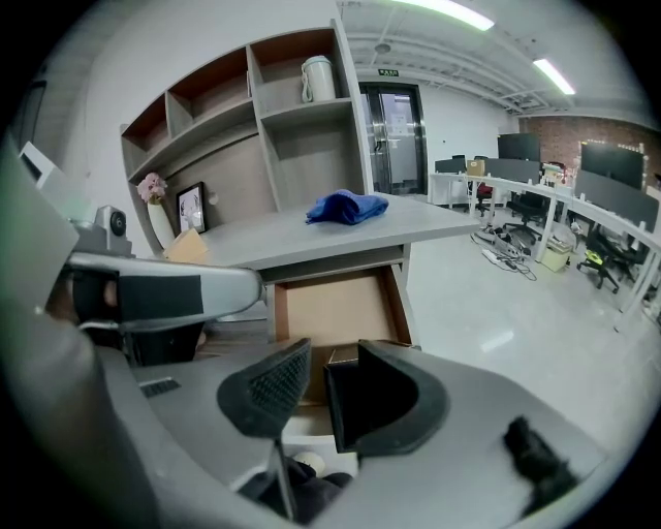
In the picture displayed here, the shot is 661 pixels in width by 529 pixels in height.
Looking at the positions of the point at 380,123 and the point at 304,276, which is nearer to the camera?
the point at 304,276

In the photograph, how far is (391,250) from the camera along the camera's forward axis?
0.200 m

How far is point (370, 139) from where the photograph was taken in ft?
7.935

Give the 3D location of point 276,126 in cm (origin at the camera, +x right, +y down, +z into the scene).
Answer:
(-17.6, -41.7, 36.5)

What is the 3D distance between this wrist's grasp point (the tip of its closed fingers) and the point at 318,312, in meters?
0.140

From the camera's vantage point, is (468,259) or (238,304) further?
(468,259)

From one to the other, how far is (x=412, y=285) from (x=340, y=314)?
104.8cm

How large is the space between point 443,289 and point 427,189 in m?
2.755

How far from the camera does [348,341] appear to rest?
224mm

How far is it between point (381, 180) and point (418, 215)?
10.426 ft

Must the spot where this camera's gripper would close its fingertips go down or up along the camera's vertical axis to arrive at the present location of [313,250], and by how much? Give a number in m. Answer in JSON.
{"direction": "up", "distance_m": 0.065}

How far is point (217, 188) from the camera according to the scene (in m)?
0.478

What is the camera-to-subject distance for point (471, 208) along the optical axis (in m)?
1.813

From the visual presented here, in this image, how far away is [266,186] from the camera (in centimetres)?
49.6

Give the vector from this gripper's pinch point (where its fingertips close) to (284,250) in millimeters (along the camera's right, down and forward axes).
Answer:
(-43, -66, 44)

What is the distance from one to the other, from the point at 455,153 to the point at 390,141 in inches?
57.16

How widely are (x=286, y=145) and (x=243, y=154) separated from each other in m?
0.158

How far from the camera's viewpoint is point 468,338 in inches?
25.43

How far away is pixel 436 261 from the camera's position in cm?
129.8

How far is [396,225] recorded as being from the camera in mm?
162

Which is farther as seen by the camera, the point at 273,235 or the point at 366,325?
the point at 366,325

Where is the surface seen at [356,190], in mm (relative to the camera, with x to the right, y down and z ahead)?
(72, -237, 473)

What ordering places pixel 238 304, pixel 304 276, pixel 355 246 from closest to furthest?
pixel 238 304 < pixel 355 246 < pixel 304 276

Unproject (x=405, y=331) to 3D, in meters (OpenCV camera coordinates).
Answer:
(0.095, 0.090, 0.190)

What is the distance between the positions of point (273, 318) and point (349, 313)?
0.117 metres

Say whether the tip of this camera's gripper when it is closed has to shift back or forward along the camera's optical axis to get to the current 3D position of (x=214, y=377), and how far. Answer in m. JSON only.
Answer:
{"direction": "back", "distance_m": 0.062}

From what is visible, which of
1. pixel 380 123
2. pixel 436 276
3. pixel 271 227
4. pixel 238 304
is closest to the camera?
pixel 238 304
